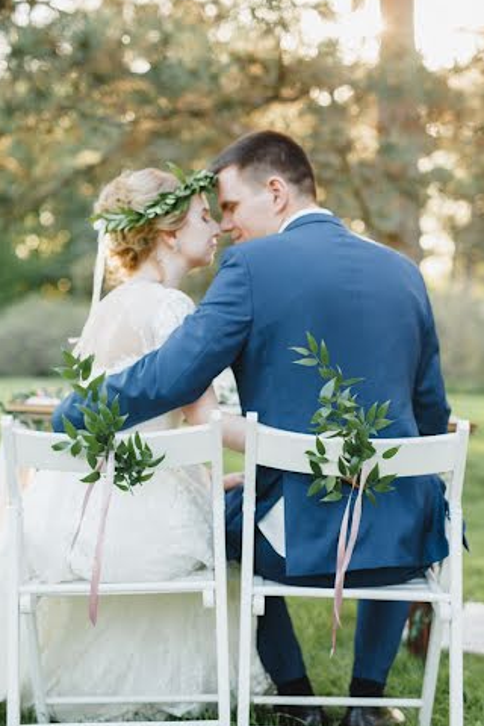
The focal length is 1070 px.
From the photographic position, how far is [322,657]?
155 inches

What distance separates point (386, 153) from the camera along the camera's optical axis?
6.70 metres

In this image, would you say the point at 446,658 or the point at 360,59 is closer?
the point at 446,658

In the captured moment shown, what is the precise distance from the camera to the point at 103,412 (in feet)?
8.47

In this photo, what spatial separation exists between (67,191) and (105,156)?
1077mm

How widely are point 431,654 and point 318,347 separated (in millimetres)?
981

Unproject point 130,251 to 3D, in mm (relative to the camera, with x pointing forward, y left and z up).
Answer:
(3267, 339, 339)

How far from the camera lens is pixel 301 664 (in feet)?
10.4

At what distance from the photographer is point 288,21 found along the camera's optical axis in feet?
21.1

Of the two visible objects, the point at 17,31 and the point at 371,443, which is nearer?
the point at 371,443

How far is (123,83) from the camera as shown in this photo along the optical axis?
23.4 ft

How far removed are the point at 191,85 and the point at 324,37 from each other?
34.8 inches

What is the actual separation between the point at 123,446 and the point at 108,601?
79cm

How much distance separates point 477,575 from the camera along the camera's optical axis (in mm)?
5703

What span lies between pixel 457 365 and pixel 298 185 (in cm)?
1820

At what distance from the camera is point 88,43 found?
21.8 feet

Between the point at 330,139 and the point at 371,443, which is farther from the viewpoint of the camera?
the point at 330,139

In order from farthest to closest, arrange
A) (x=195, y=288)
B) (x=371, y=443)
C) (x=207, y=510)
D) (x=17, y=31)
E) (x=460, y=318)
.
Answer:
1. (x=460, y=318)
2. (x=195, y=288)
3. (x=17, y=31)
4. (x=207, y=510)
5. (x=371, y=443)

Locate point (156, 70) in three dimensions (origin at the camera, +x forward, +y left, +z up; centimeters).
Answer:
(685, 54, 186)

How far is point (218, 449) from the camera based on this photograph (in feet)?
8.39

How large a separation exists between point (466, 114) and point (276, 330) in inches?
176

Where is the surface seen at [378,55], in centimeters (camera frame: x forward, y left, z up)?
(669, -85, 190)

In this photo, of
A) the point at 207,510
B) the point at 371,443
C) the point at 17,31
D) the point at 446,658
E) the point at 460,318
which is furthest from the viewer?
the point at 460,318
